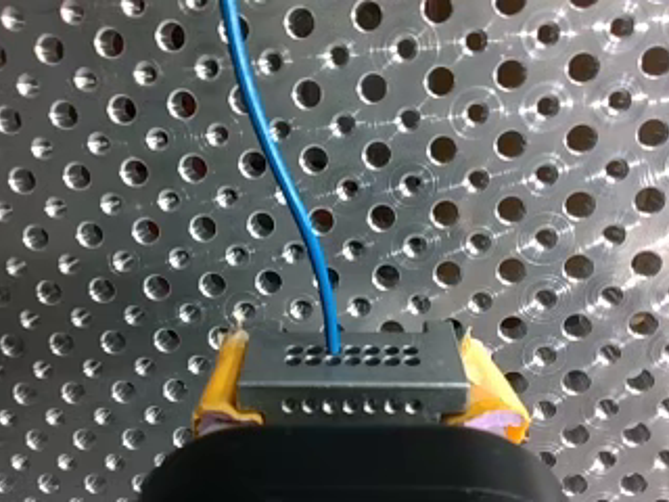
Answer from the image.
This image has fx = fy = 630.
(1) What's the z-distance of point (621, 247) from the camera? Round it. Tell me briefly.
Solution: Estimated at 19cm.
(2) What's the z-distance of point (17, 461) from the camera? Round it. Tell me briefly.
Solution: Estimated at 25cm.
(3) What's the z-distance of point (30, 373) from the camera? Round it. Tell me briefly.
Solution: Estimated at 24cm.
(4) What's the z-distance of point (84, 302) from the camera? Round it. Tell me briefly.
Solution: Estimated at 23cm.
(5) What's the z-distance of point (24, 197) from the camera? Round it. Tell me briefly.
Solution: Estimated at 22cm.
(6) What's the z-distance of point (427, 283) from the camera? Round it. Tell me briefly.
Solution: Estimated at 21cm.
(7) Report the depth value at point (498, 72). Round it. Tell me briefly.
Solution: 19cm, roughly.
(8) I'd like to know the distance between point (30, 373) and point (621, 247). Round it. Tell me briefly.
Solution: ~21cm
